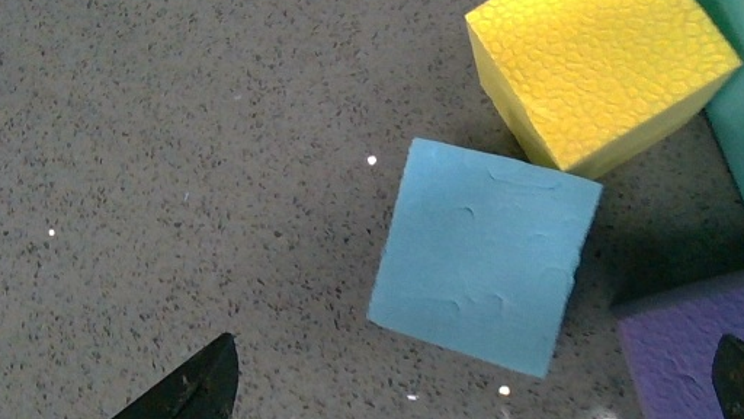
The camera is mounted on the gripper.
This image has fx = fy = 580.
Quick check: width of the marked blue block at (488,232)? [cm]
5.7
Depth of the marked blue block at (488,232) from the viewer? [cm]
17.4
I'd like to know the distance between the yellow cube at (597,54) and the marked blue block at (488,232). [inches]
2.4
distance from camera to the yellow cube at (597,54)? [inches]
6.6
